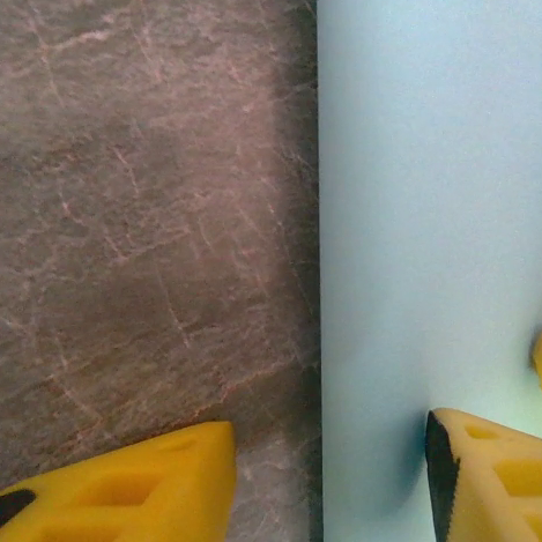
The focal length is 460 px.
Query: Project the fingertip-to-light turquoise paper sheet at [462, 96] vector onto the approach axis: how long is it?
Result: 4.2 centimetres
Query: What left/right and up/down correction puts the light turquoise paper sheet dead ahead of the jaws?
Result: 2.9 centimetres to the right / 6.2 centimetres up
